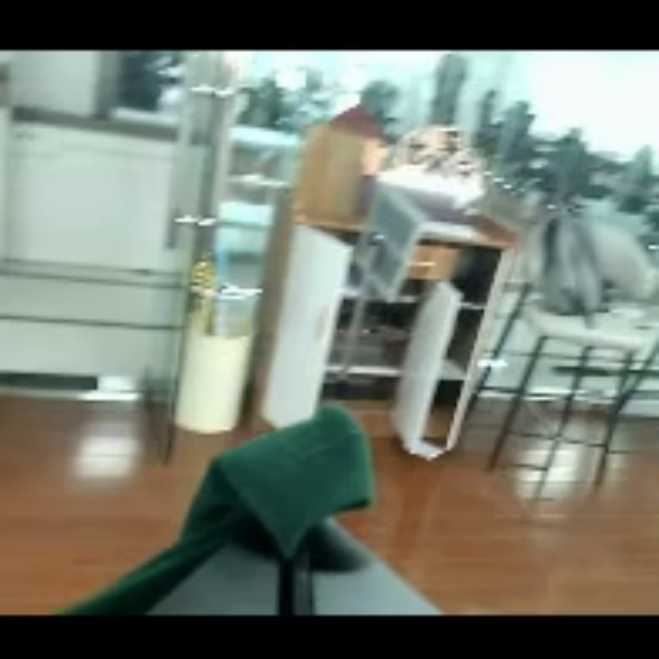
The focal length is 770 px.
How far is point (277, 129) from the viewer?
2.842 m

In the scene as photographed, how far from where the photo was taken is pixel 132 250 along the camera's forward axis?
3.005 meters

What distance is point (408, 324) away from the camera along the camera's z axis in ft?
10.550

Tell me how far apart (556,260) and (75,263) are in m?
1.968

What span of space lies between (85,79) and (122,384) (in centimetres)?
121.7

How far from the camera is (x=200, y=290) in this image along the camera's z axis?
293.0 centimetres

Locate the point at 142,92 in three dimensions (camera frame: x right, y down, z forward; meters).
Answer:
(-0.662, -0.840, 2.752)

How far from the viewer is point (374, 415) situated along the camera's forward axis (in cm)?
329.5

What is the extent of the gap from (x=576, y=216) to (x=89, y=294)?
2.015 meters

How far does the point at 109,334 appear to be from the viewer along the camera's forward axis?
312.4 centimetres

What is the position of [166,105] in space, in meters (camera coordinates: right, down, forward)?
(-0.586, -0.801, 2.786)

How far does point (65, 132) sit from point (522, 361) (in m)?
2.145

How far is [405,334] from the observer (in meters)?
3.234

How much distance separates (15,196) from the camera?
281.7 centimetres

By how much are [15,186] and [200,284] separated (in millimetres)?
758

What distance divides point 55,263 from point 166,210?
477mm

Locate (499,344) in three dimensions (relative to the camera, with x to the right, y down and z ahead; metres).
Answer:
(0.747, 0.069, 3.455)

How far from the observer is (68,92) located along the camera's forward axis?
2.700 m
